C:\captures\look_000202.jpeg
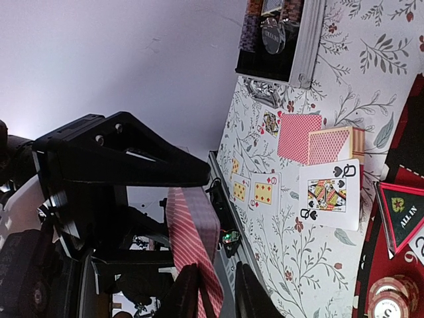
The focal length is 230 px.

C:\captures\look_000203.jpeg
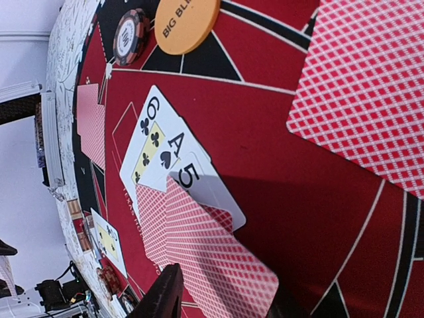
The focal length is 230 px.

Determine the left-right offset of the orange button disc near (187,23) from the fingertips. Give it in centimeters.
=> The TCP must translate sideways to align with the orange button disc near (187,23), by 1.4cm to the left.
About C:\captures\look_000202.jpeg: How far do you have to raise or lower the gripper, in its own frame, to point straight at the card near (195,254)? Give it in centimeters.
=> The up/down offset of the card near (195,254) from the tool axis, in the end effector's frame, is 0.8cm up.
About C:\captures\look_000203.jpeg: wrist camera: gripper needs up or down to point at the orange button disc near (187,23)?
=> In my own camera frame, to point at the orange button disc near (187,23) I have to go up.
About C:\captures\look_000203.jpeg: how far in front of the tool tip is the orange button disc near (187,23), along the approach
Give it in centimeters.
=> Along the tool axis, the orange button disc near (187,23) sits beyond the tool tip by 5.4cm.
